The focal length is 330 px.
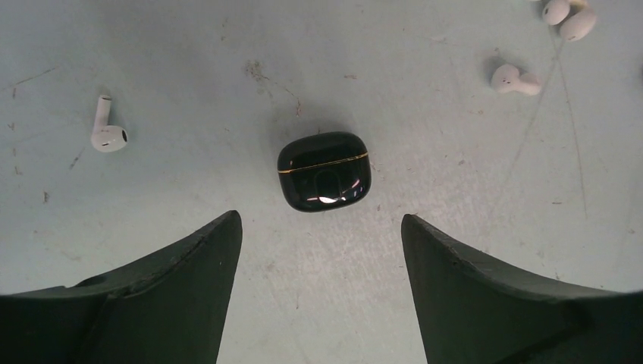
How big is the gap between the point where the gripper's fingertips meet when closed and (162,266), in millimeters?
75

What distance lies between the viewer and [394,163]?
20.7cm

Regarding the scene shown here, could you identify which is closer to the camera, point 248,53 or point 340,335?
point 248,53

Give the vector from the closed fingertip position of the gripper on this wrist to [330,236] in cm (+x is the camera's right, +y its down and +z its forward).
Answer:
(0.7, 1.8, 6.8)

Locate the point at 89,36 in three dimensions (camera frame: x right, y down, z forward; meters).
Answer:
(-0.130, -0.082, 0.180)

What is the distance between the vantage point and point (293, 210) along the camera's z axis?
0.211 metres

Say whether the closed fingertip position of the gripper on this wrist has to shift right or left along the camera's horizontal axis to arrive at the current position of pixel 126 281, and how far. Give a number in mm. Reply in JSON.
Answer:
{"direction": "left", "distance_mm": 44}

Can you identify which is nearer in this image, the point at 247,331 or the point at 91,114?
the point at 91,114

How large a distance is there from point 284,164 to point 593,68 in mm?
198

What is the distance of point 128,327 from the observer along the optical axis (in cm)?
6.8

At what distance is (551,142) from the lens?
0.209 m

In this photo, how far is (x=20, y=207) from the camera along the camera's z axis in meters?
0.202

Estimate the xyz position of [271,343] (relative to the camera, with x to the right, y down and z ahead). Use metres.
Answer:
(-0.038, 0.117, 0.236)

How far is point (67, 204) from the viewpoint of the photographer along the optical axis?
0.203 meters

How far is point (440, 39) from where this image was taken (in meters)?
0.190

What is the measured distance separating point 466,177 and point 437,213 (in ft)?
0.100

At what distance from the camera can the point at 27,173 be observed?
197mm

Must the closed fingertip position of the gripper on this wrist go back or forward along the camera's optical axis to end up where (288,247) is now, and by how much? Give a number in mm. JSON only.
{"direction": "forward", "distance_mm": 68}

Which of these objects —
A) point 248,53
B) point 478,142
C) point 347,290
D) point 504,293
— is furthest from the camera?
point 347,290

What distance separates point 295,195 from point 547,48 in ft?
0.575

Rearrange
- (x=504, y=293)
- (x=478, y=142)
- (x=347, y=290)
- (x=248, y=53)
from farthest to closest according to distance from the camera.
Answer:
(x=347, y=290) → (x=478, y=142) → (x=248, y=53) → (x=504, y=293)

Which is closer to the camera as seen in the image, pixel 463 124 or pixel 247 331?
pixel 463 124

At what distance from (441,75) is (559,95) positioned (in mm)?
78

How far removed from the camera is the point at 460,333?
88mm

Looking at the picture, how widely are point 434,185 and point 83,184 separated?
0.727ft

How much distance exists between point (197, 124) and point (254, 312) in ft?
0.437

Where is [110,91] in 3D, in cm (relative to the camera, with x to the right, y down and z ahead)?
(-12.4, -5.3, 18.7)
